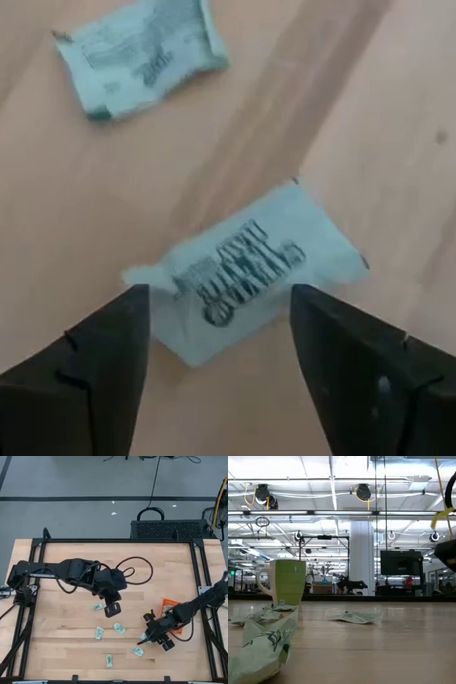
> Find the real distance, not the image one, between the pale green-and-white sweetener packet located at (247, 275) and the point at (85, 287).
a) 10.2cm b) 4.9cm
b
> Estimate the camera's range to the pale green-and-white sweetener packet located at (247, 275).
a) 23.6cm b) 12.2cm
b
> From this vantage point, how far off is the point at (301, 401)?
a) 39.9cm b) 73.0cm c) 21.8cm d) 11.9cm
d
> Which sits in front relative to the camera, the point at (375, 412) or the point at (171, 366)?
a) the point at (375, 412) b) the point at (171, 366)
a
